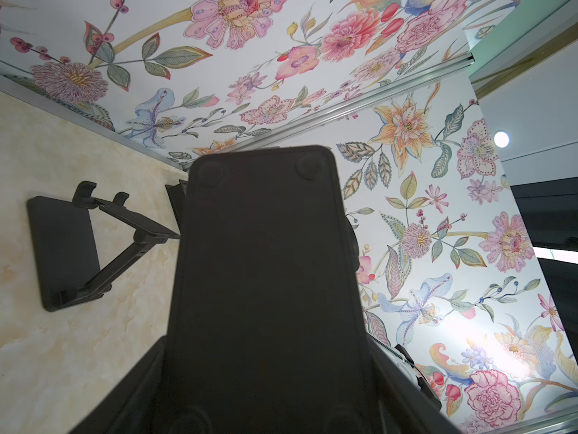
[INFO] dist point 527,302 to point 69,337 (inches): 44.2
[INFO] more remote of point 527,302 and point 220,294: point 527,302
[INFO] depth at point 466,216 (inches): 32.2
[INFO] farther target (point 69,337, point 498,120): point 498,120
